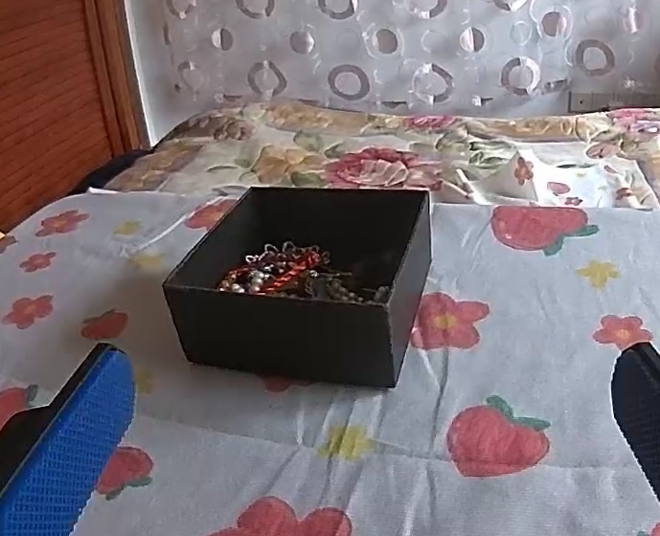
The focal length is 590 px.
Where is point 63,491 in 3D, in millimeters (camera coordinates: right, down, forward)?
(-43, 37, 84)

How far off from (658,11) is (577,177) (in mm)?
1147

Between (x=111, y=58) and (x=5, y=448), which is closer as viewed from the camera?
(x=5, y=448)

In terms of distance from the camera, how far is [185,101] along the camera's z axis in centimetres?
234.0

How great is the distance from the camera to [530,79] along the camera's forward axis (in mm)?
1984

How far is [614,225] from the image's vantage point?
0.410 meters

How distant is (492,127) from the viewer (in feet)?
4.389

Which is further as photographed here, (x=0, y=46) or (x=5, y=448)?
(x=0, y=46)

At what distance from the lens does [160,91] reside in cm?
233.7

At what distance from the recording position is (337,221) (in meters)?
0.398

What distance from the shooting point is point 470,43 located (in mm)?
1965

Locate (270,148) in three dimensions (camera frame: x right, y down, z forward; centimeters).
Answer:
(-13.7, -26.9, 132.5)

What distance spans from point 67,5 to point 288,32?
1.075m

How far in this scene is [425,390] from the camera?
30.3 centimetres

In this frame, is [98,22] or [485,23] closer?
[98,22]

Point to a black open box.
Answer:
(305,293)

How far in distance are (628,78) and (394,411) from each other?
2.017 m

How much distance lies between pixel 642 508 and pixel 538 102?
2043 millimetres
